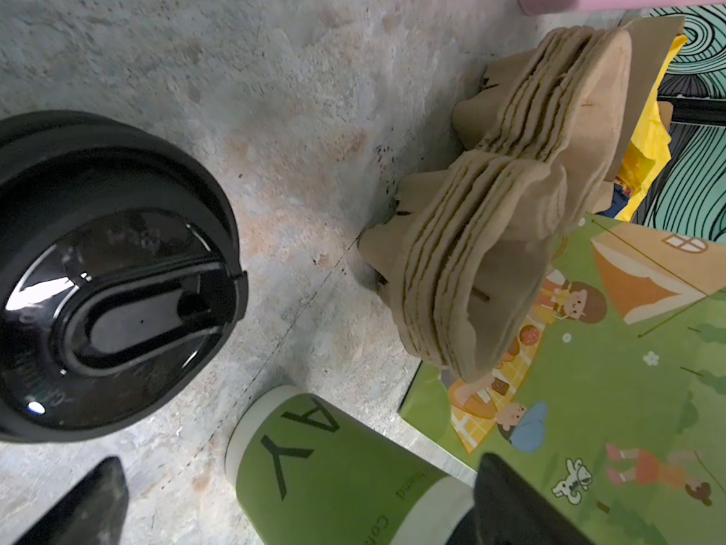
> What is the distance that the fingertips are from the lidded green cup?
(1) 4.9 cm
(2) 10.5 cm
(2) 10.5 cm
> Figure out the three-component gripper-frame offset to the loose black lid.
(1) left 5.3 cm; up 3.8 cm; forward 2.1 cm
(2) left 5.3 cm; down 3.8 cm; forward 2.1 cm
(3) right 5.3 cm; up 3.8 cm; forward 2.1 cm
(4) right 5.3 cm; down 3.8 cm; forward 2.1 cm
(1) left 5.3 cm; up 3.8 cm; forward 2.1 cm
